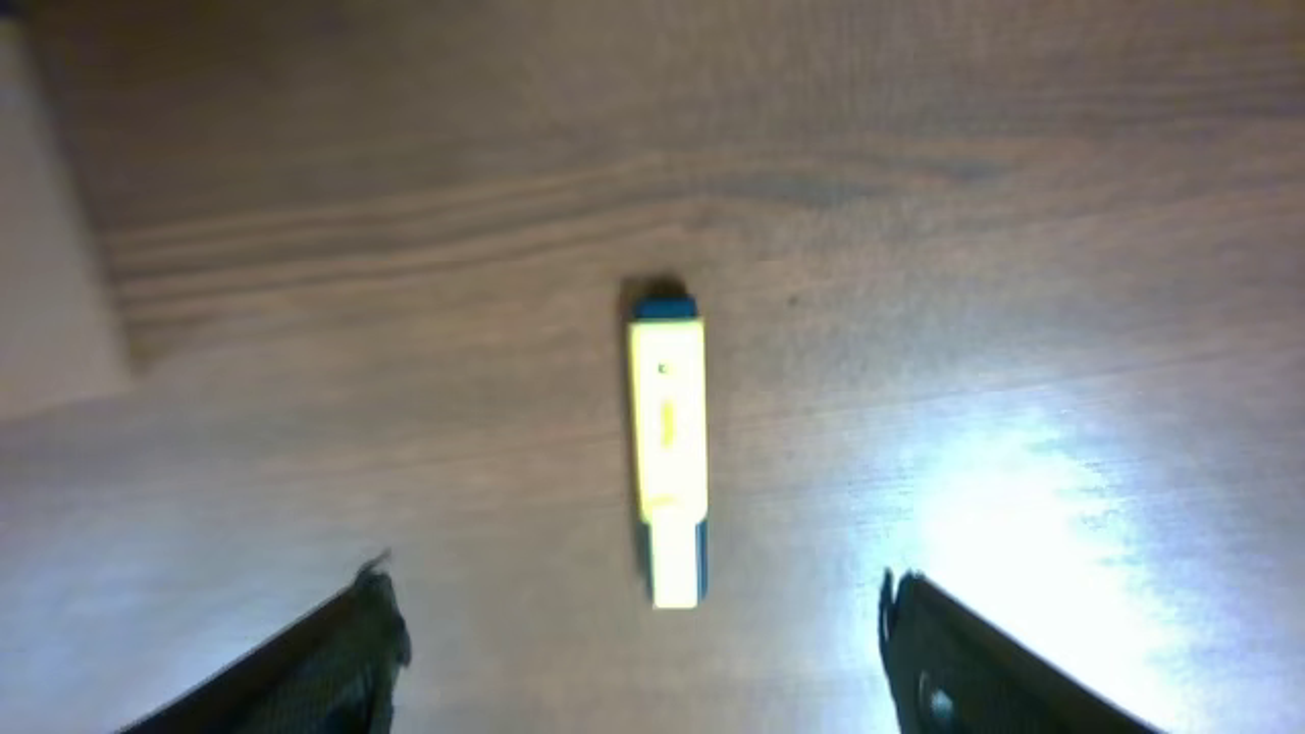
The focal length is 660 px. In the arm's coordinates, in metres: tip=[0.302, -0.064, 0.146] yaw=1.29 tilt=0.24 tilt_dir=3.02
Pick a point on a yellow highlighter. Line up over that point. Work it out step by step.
Yellow highlighter: pixel (667, 368)
Spot straight below the gripper: (664, 385)
Offset right in the picture ≈ 0.001 m
Offset up in the picture ≈ 0.007 m
Picture right, in the arm's axes = (cos(yaw), sin(yaw)) = (cos(1.29), sin(1.29)) = (0.277, 0.961)
Picture up, in the arm's axes = (-sin(yaw), cos(yaw)) = (-0.961, 0.277)
Move = offset right · picture right + offset up · picture up = 0.001 · (0.277, 0.961) + 0.007 · (-0.961, 0.277) = (-0.006, 0.003) m
New position = tip + move = (0.302, -0.064) + (-0.006, 0.003) = (0.296, -0.061) m
Length of the move = √((-0.006)² + 0.003²) = 0.007 m
Lined up before the move (within 0.02 m)? 0.007 < 0.02, so yes
